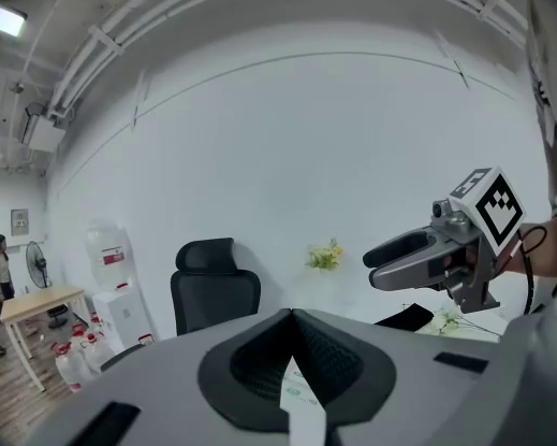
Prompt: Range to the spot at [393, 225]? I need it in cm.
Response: 64.7

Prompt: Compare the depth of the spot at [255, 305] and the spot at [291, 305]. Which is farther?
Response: spot at [291, 305]

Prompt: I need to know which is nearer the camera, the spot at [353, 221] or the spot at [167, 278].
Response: spot at [353, 221]

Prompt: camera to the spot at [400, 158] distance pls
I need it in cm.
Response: 63.0

